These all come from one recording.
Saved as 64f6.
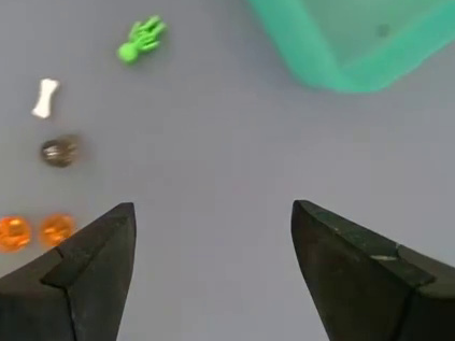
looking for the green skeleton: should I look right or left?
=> left
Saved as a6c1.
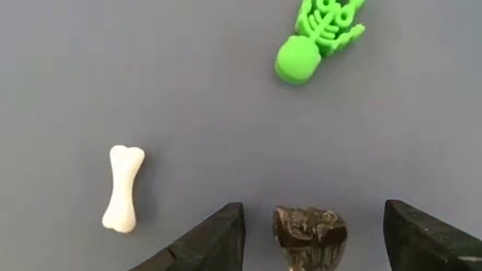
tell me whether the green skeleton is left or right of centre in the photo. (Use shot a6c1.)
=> right
